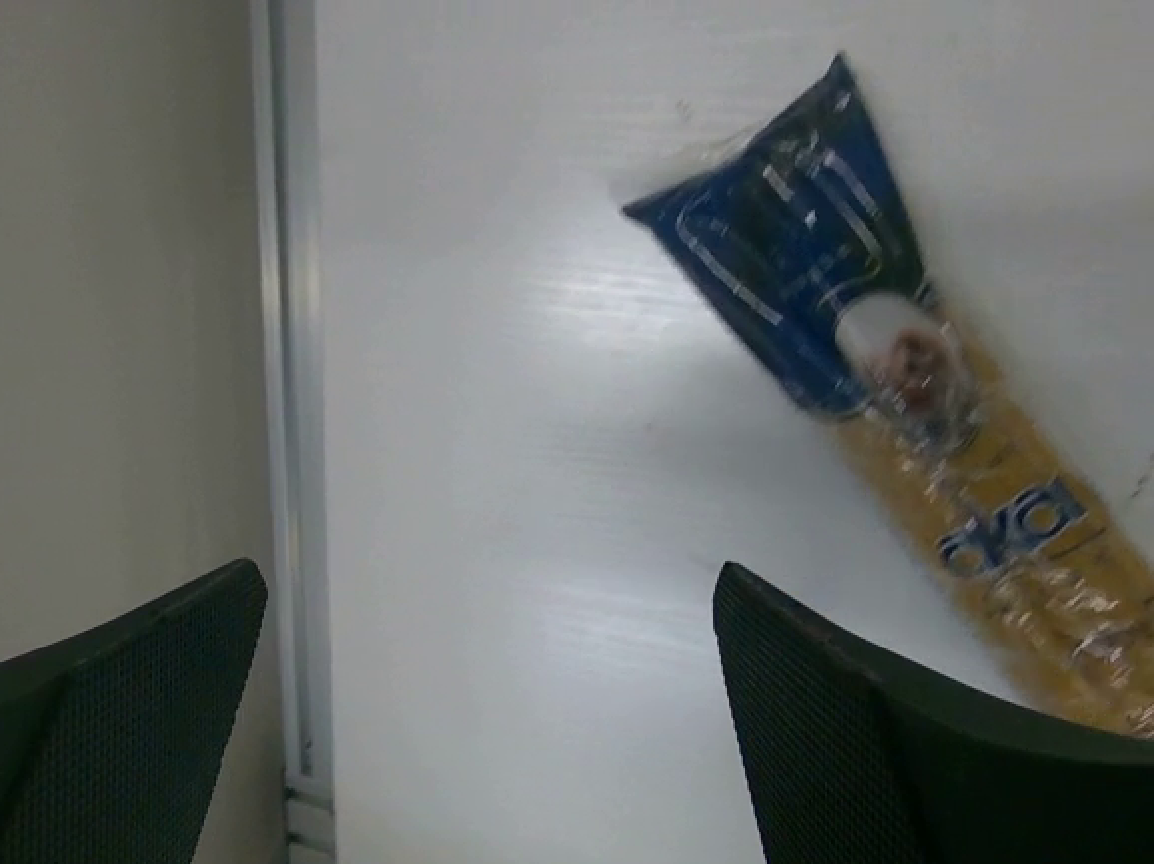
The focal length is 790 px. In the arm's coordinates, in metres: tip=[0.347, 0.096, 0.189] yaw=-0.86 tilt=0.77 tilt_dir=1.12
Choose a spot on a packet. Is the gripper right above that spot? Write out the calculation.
Packet: pixel (791, 234)
Spot straight below the gripper: (662, 449)
Gap right in the image ≈ 0.045 m
Gap up in the image ≈ 0.074 m
Image right, in the arm's axes = (cos(yaw), sin(yaw)) = (cos(-0.86), sin(-0.86)) = (0.652, -0.758)
Image up, in the arm's axes = (-sin(yaw), cos(yaw)) = (0.758, 0.652)
Move = gap right * image right + gap up * image up = 0.045 * (0.652, -0.758) + 0.074 * (0.758, 0.652) = (0.085, 0.014) m
Goal = tip + move = (0.347, 0.096) + (0.085, 0.014) = (0.432, 0.110) m
Length of the move = sqrt(0.085^2 + 0.014^2) = 0.086 m
Lined up (within 0.02 m)? 0.086 >= 0.02, so no
